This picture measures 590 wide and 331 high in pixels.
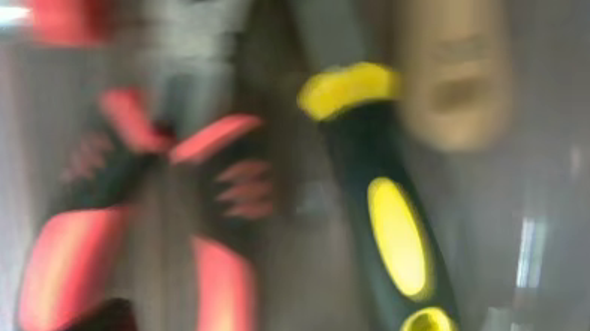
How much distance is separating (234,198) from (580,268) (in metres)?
0.145

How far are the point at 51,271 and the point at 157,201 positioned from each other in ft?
0.102

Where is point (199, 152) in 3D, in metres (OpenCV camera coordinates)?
(-0.024, -0.004, 0.131)

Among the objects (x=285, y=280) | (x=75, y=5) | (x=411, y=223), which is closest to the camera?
(x=75, y=5)

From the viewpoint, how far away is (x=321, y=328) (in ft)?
0.551

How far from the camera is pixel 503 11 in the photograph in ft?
0.505

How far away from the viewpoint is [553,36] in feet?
0.524

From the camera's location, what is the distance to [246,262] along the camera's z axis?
15.2cm

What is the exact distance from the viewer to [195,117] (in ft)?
0.428

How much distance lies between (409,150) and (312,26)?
0.051m

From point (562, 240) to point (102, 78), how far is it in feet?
0.561

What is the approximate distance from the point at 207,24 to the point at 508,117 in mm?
106

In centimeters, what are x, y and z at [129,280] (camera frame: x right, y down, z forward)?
(-4.8, 3.4, 15.1)

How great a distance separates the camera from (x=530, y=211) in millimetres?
175

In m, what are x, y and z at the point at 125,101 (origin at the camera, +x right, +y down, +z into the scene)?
(-0.044, -0.017, 0.134)

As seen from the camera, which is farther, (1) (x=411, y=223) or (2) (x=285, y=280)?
(2) (x=285, y=280)

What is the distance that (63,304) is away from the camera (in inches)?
5.15

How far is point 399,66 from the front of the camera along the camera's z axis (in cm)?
14.8

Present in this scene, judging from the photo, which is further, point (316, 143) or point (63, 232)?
point (316, 143)

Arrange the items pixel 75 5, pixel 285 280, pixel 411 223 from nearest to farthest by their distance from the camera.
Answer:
pixel 75 5 < pixel 411 223 < pixel 285 280

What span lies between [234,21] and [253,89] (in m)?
0.023

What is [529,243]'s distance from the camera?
0.178m
